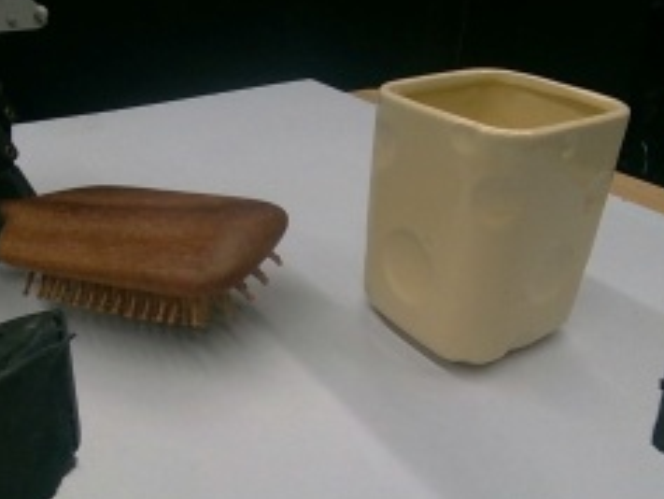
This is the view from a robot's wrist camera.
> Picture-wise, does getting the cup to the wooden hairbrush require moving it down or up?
Down
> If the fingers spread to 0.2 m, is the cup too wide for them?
No
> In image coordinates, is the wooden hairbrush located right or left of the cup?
Left
